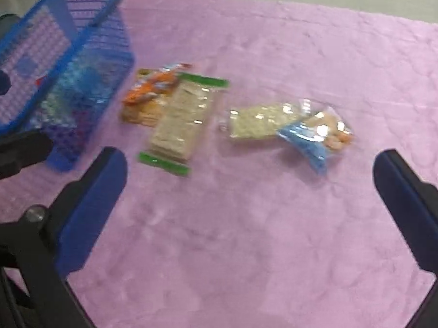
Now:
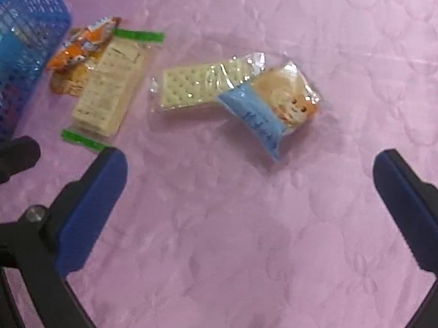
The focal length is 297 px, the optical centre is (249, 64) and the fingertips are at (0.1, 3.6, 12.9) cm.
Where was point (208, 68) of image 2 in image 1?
[268, 110]
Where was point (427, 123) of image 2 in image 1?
[427, 151]
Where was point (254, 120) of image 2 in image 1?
[306, 148]
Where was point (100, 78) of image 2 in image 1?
[174, 112]
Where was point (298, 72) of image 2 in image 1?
[336, 114]
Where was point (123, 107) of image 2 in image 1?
[196, 136]
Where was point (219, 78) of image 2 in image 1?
[278, 117]
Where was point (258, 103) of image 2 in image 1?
[308, 136]
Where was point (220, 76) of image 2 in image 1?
[278, 116]
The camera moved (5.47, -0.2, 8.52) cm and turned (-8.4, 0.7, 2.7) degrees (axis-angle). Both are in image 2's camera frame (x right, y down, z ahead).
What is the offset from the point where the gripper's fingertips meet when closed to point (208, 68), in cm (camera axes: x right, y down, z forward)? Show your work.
Same point in image 1: (268, 110)
Lens distortion: small
With the camera's turn undone = (268, 110) rotated by (8.4, -0.7, -2.7) degrees = (265, 65)
Parallax in x = 265 − 208 = 57 px
Pixels from centre = 265 − 249 = 16 px
Depth = (focal length × move right − pixels from centre × move ahead) ÷ parallax = (297 × 5.47 − 16 × 8.52) ÷ 57 = (1624.59 − 136.32) ÷ 57 = 1488.27 ÷ 57 = 26.1 cm
Right of the camera = (x − centre x) × depth ÷ focal length = (208 − 249) × 26.1 ÷ 297 = -3.6 cm
Down from the camera = (y − centre y) × depth ÷ focal length = (68 − 64) × 26.1 ÷ 297 = 0.4 cm
From the fingertips = (right, down, depth) − fingertips = (-3.6, 0.4, 26.1) − (0.1, 3.6, 12.9) = (-3.7, -3.2, 13.2) cm
Would the fingertips close on that exact spot? no
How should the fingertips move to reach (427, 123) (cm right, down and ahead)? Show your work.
Same point in image 1: (427, 151)
Lens distortion: too large to triangulate
Depth ≈ 22.0 cm
Right of the camera ≈ 15.3 cm
Down from the camera ≈ 5.0 cm
From the fingertips = (right, down, depth) − fingertips = (15.3, 5.0, 22.0) − (0.1, 3.6, 12.9) = (15.2, 1.4, 9.1) cm
Would the fingertips close on that exact spot? no
